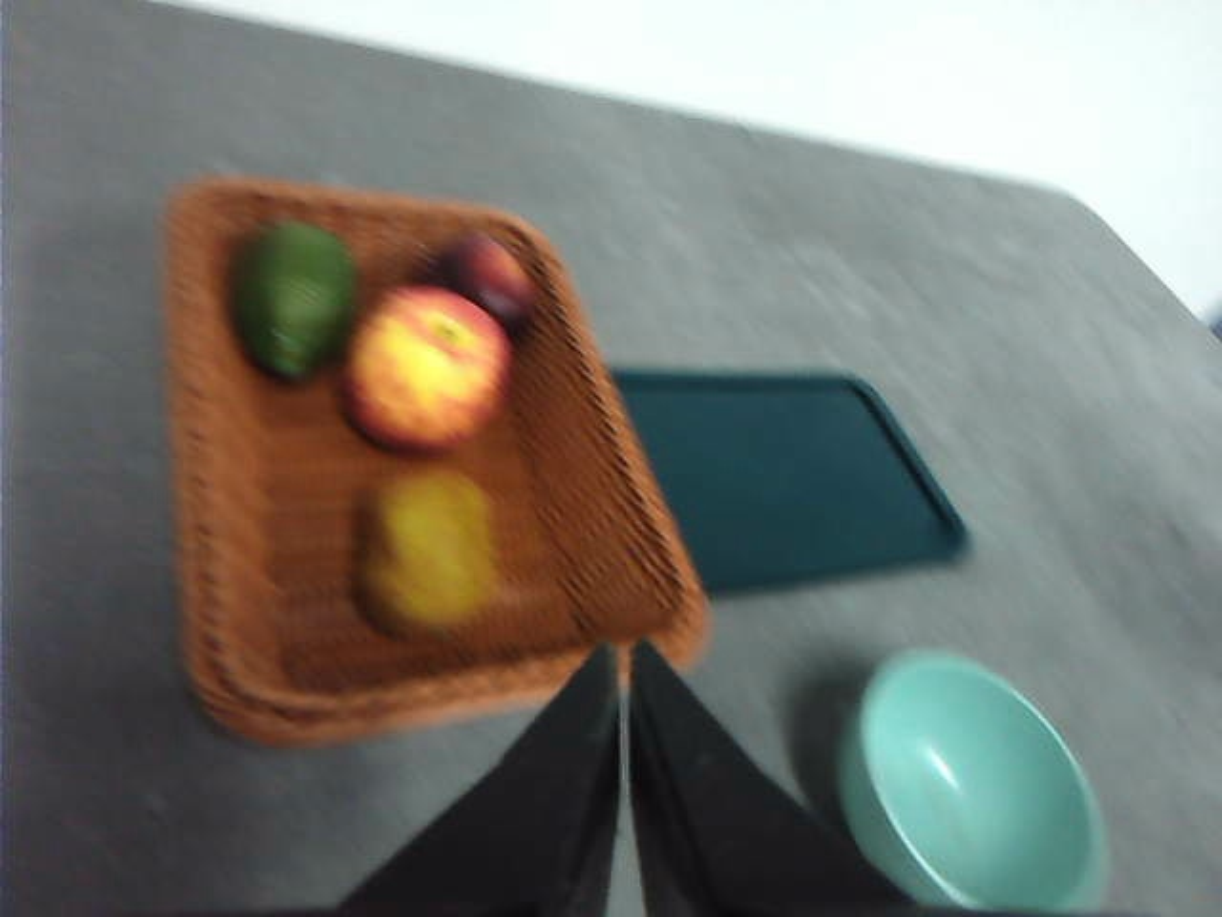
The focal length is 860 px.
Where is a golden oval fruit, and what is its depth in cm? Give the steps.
Location: (428, 553)
Opposite edges: (414, 474), (438, 630)
Apparent span = sqrt((438 - 414)^2 + (630 - 474)^2) = 158 px
Real span ≈ 6.4 cm
Distance = focal length * real span / apparent span = 860 * 6.4 / 158 = 34.8 cm
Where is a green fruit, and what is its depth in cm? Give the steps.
Location: (291, 295)
Opposite edges: (294, 222), (294, 379)
Apparent span = 379 - 222 = 157 px
Real span ≈ 7.5 cm
Distance = focal length * real span / apparent span = 860 * 7.5 / 157 = 41.1 cm
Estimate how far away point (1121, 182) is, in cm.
111.1
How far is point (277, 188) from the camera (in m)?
0.432
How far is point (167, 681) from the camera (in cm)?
32.5
